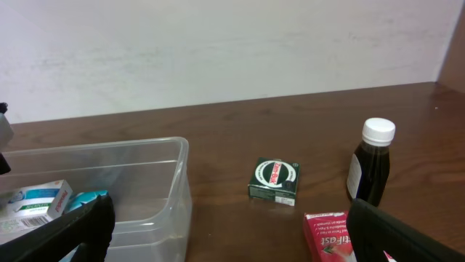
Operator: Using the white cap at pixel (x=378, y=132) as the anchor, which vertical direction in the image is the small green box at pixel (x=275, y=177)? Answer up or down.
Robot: down
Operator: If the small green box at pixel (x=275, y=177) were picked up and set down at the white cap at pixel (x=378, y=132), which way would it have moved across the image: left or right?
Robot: right
